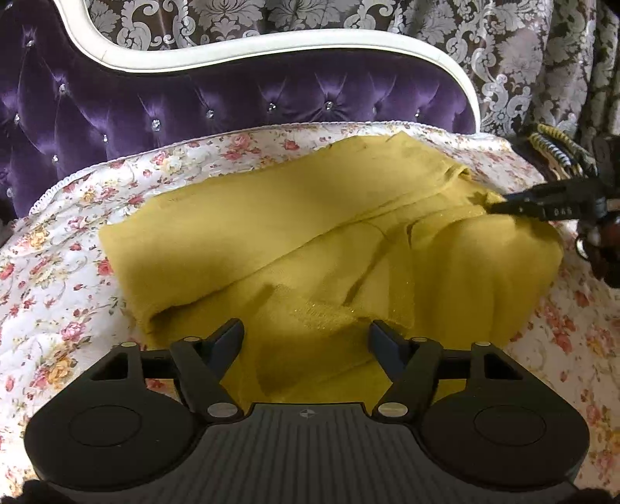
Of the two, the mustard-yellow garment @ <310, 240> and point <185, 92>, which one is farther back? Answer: point <185, 92>
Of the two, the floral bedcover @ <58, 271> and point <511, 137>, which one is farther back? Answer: point <511, 137>
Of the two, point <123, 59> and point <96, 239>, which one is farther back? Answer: point <123, 59>
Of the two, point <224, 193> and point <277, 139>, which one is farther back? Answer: point <277, 139>
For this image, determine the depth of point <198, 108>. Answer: approx. 392 mm
